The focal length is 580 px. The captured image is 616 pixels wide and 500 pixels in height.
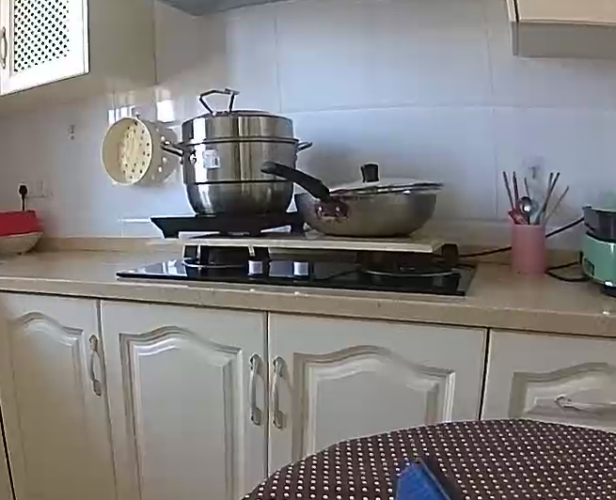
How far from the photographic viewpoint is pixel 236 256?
4.407 ft

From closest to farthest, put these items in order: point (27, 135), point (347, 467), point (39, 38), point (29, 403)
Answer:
point (347, 467), point (29, 403), point (39, 38), point (27, 135)

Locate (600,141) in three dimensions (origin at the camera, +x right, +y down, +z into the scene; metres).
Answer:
(0.759, -0.286, 1.338)

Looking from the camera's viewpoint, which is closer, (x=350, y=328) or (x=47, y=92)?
(x=350, y=328)

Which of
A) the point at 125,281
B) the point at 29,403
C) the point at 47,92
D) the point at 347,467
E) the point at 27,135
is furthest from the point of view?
the point at 27,135

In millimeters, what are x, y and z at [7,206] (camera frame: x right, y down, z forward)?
(-1142, -190, 2024)

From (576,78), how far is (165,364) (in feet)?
4.025

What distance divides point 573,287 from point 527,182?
387 mm

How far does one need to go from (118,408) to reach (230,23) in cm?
115.1

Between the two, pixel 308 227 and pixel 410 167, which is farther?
pixel 410 167

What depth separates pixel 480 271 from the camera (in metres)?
1.295

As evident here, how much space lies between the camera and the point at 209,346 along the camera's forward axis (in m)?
1.129

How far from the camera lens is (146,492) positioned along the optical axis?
1.235 meters

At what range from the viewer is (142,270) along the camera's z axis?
1349mm

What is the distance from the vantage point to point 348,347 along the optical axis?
3.370 ft

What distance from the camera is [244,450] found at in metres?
1.125

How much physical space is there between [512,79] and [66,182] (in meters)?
1.500

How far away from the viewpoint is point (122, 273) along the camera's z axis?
4.333 feet

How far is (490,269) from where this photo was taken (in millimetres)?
1326

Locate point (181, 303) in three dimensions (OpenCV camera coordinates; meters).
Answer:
(-0.252, 0.105, 1.136)

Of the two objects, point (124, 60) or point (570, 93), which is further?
point (124, 60)

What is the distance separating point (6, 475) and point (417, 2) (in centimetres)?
175.4

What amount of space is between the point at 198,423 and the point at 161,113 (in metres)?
1.037
